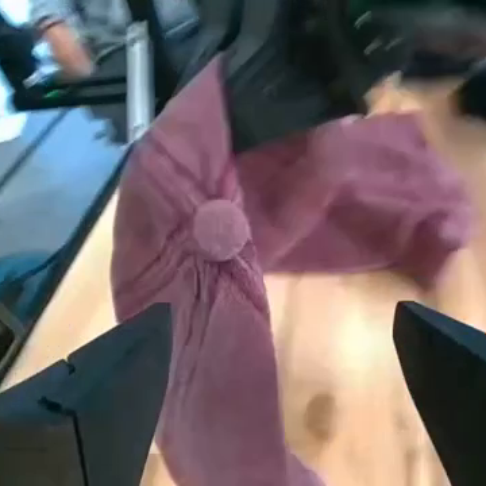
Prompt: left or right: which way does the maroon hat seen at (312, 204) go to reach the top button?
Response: left

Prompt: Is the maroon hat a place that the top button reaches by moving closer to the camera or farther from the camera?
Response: farther

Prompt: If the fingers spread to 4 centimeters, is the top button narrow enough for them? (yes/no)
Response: yes

